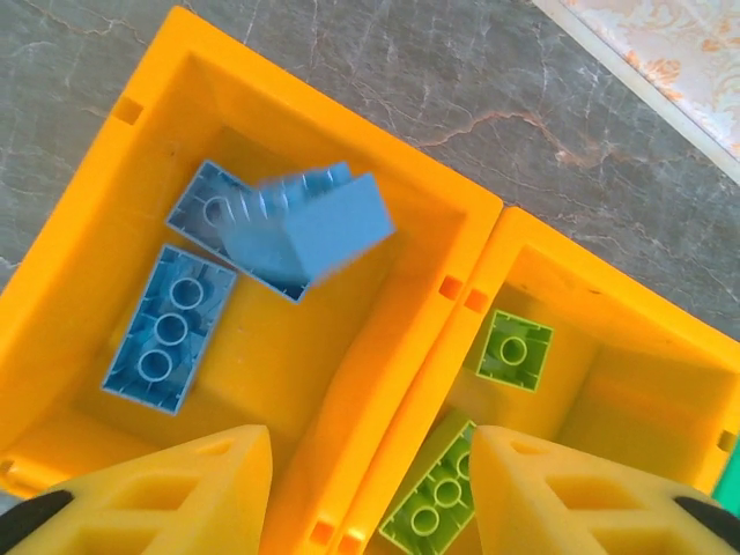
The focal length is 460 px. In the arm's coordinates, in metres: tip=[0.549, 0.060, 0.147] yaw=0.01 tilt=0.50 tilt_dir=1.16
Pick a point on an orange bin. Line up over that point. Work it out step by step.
Orange bin: pixel (322, 369)
Spot straight below the gripper: (316, 352)
Gap right in the image ≈ 0.002 m
Gap up in the image ≈ -0.008 m
Image right, in the arm's axes = (cos(yaw), sin(yaw)) = (cos(0.01), sin(0.01)) = (1.000, 0.010)
Image up, in the arm's axes = (-sin(yaw), cos(yaw)) = (-0.010, 1.000)
Move = gap right × image right + gap up × image up = 0.002 × (1.000, 0.010) + (-0.008) × (-0.010, 1.000) = (0.002, -0.008) m
Goal = tip + move = (0.549, 0.060) + (0.002, -0.008) = (0.551, 0.052) m
Distance to move = √(0.002² + (-0.008)²) = 0.008 m
Lined up to begin with (within 0.02 m)? 0.008 < 0.02, so yes
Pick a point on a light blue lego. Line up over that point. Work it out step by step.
Light blue lego: pixel (153, 369)
Spot straight below the gripper: (316, 352)
Gap right in the image ≈ -0.068 m
Gap up in the image ≈ 0.000 m
Image right, in the arm's axes = (cos(yaw), sin(yaw)) = (cos(0.01), sin(0.01)) = (1.000, 0.010)
Image up, in the arm's axes = (-sin(yaw), cos(yaw)) = (-0.010, 1.000)
Move = gap right × image right + gap up × image up = -0.068 × (1.000, 0.010) + 0.000 × (-0.010, 1.000) = (-0.068, -0.001) m
Goal = tip + move = (0.549, 0.060) + (-0.068, -0.001) = (0.481, 0.059) m
Distance to move = √((-0.068)² + (-0.001)²) = 0.068 m
Lined up to begin with (within 0.02 m)? 0.068 ≥ 0.02, so no
